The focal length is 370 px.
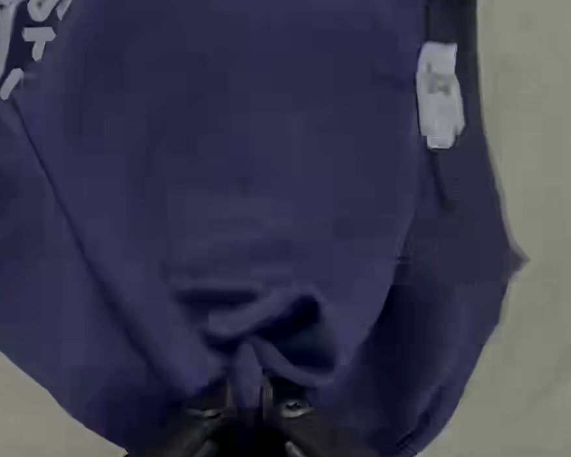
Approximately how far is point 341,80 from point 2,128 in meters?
0.133

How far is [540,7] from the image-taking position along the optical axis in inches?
7.31

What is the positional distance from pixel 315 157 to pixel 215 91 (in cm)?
4.1

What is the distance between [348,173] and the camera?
125mm

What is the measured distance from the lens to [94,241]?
10.5 cm

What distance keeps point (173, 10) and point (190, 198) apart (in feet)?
0.242

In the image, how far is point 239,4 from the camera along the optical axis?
0.401ft

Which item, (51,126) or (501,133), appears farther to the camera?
(501,133)

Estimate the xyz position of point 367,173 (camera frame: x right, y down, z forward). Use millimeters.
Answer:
(29, -19, 125)

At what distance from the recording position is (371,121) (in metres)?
0.129

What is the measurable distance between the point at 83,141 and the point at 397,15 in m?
0.134

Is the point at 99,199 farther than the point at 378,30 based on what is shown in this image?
No

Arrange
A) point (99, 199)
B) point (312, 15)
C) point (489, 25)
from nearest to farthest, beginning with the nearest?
point (99, 199)
point (312, 15)
point (489, 25)

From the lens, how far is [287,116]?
12.4 centimetres

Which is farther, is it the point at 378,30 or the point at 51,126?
the point at 378,30

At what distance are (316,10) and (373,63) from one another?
1.20 inches

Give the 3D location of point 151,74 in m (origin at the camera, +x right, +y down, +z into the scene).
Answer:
(-0.047, -0.055, 0.118)

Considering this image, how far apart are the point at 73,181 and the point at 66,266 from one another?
1.12 inches

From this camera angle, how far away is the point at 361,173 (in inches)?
4.93

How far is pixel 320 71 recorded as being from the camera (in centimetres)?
12.9

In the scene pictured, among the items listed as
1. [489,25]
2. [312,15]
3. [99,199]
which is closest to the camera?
[99,199]

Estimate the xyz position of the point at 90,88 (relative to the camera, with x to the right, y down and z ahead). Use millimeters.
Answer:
(-69, -50, 114)

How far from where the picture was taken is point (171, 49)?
0.120 m
